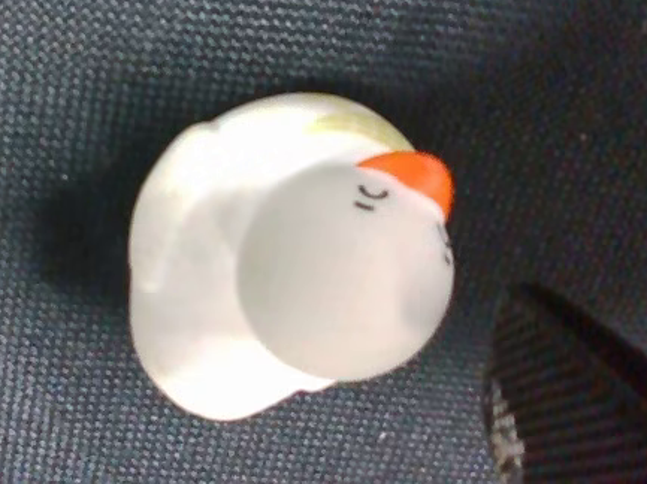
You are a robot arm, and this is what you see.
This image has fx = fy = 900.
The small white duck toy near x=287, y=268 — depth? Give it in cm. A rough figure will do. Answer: 11 centimetres
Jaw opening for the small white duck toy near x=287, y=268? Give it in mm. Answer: 45 millimetres
